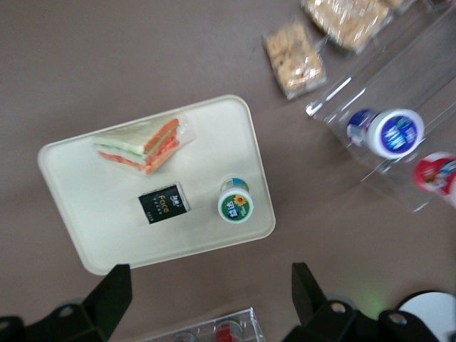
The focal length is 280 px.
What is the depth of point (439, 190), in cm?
30.2
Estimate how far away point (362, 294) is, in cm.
55.7
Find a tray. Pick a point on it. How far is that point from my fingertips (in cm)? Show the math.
Where the fingertips would meet: at (213, 265), depth ~ 15.5 cm
Tray: at (71, 178), depth ~ 49.7 cm
Forward = object depth - fingertip depth = 49.7 - 15.5 = 34.2 cm
Right of the fingertips ~ -28.1 cm
Down from the fingertips ~ -4.0 cm
Straight-line distance = sqrt(forward**2 + right**2 + down**2) = sqrt(34.2**2 + (-28.1)**2 + (-4.0)**2) = 44.4 cm
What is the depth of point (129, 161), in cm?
41.0
